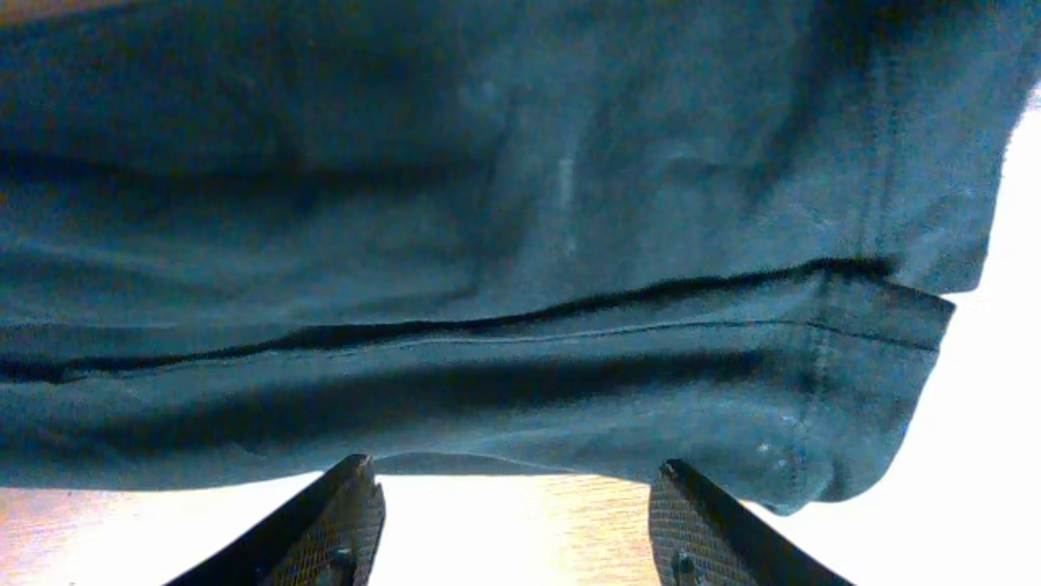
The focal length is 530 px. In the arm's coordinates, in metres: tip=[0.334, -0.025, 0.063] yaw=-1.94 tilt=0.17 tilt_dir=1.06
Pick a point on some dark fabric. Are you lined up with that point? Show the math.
Dark fabric: at (558, 235)
Spot straight below the gripper: (558, 309)
Gap right in the picture ≈ -0.001 m
Gap up in the picture ≈ 0.024 m
Picture right, in the arm's axes = (cos(yaw), sin(yaw)) = (cos(-1.94), sin(-1.94)) = (-0.361, -0.933)
Picture up, in the arm's axes = (-sin(yaw), cos(yaw)) = (0.933, -0.361)
Move = gap right × picture right + gap up × picture up = -0.001 × (-0.361, -0.933) + 0.024 × (0.933, -0.361) = (0.023, -0.008) m
New position = tip + move = (0.334, -0.025) + (0.023, -0.008) = (0.357, -0.033) m
Distance to move = √(0.023² + (-0.008)²) = 0.024 m
Lined up (within 0.02 m)? 0.024 ≥ 0.02, so no
